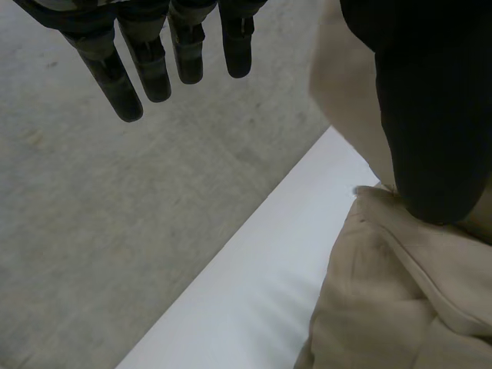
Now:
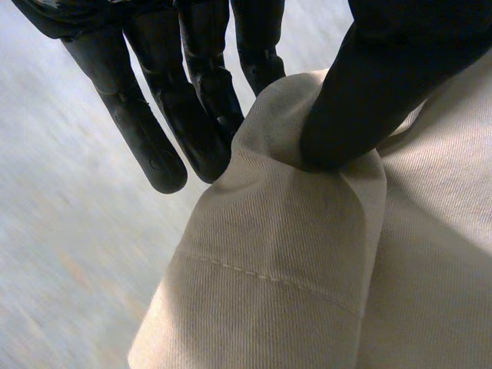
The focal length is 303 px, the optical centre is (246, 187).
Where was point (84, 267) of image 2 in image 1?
out of view
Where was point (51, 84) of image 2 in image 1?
out of view
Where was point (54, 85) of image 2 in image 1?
out of view
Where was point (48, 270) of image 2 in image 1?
out of view
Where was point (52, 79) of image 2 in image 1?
out of view
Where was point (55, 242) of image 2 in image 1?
out of view
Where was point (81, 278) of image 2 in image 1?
out of view
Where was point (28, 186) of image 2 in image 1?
out of view
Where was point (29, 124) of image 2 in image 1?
out of view
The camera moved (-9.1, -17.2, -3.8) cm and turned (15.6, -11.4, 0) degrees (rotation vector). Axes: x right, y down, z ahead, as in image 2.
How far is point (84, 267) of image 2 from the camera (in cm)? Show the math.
Same point in image 1: out of view, so can't triangulate
Depth: about 63.9 cm
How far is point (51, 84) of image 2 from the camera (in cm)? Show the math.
Same point in image 1: out of view, so can't triangulate
Depth: about 72.7 cm
